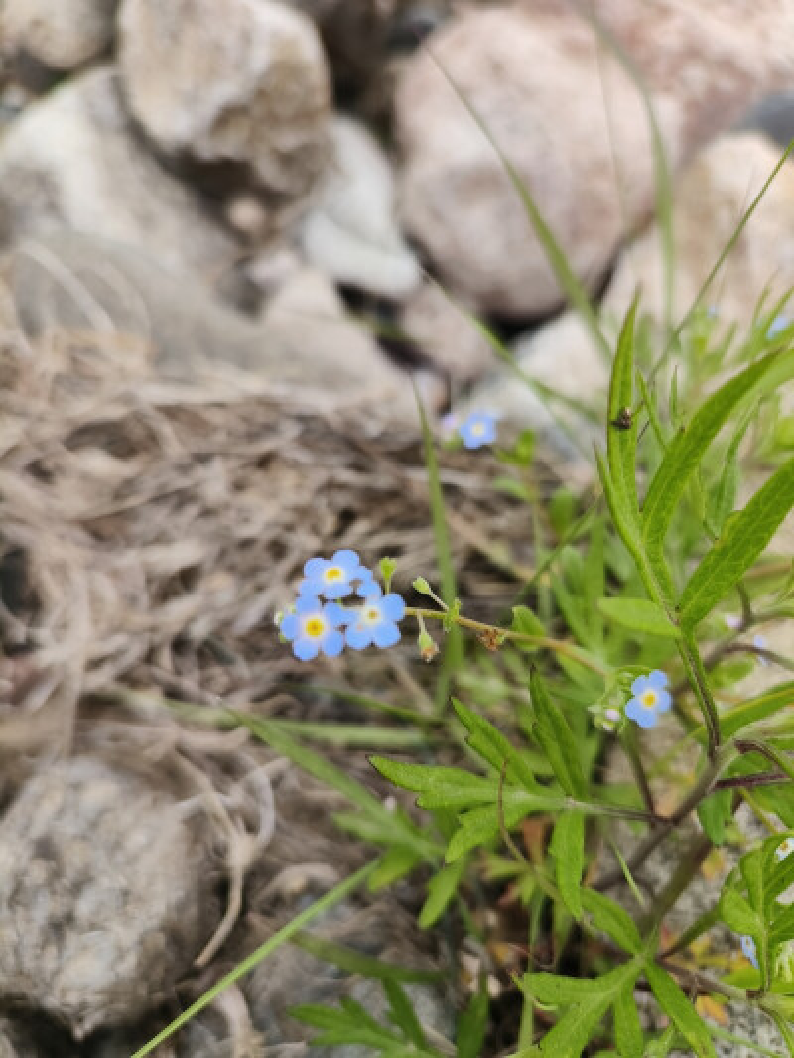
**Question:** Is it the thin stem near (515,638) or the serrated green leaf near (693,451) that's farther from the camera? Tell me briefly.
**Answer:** The thin stem is deeper.

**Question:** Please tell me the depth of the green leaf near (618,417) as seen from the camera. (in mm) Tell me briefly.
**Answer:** Approximately 176 mm.

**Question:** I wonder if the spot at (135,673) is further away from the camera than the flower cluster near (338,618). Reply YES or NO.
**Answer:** YES

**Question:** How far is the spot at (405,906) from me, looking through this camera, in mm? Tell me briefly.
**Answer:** Around 260 mm.

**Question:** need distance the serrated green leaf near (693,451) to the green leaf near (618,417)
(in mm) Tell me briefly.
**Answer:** Just about 10 mm.

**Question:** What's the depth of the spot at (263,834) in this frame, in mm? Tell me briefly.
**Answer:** The camera is 265 mm from the spot at (263,834).

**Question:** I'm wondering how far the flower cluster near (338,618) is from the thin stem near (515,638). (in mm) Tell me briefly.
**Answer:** About 28 mm, straight-line.

